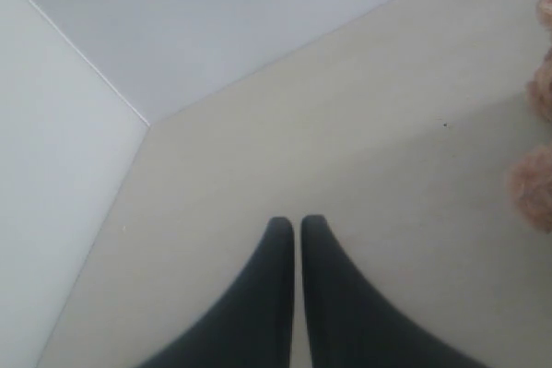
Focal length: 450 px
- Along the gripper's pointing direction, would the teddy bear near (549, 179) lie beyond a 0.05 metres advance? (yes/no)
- Yes
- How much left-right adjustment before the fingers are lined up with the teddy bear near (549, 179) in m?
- Right 0.13 metres
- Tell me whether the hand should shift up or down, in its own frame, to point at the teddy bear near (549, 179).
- Down
